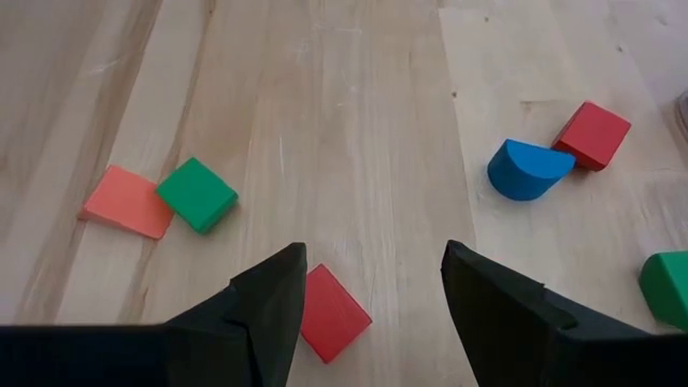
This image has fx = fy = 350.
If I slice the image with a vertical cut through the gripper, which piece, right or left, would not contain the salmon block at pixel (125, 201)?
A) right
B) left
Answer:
A
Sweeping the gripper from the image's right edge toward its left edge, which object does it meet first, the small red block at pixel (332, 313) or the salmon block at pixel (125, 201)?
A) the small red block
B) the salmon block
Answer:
A
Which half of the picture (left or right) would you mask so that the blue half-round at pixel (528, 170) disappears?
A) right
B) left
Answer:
A
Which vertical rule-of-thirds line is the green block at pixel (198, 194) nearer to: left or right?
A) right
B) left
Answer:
B
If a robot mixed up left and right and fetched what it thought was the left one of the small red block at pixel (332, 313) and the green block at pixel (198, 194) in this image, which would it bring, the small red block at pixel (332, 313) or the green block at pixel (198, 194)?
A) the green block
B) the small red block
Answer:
B
